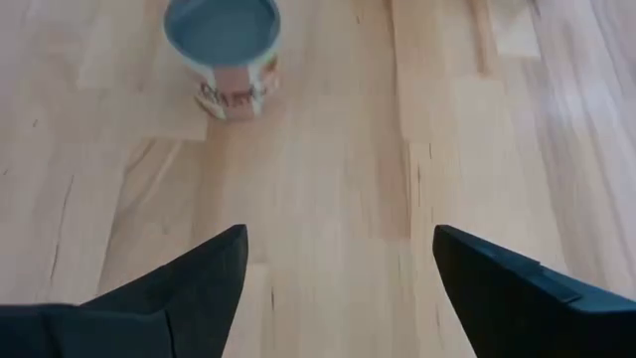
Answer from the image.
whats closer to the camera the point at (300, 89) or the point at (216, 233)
The point at (216, 233)
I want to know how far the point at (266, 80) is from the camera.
20.8cm
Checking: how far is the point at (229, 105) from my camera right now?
21.2cm
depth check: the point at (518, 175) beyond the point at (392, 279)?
Yes
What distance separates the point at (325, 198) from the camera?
21.3cm
